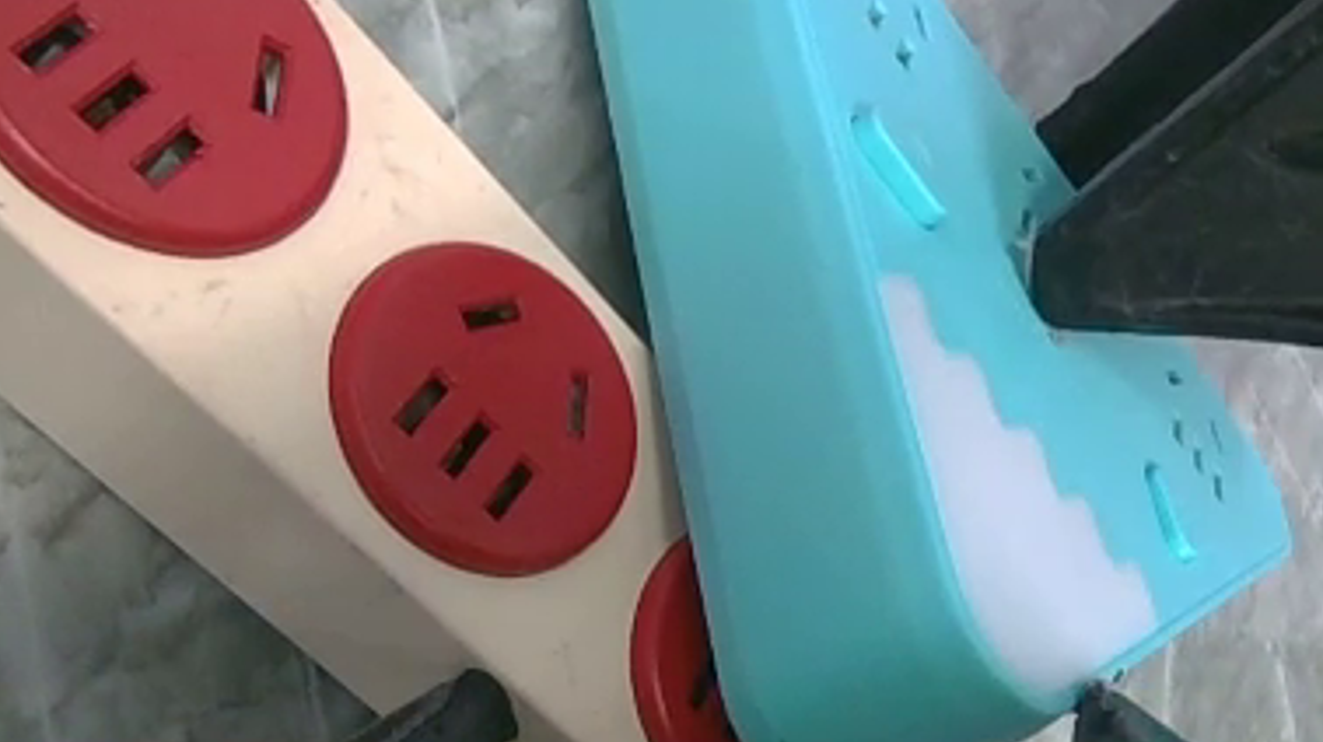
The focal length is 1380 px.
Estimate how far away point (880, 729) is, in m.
0.14
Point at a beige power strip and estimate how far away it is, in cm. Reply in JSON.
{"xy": [176, 369], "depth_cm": 12.5}
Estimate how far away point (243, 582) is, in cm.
14.8
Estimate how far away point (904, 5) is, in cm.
18.4
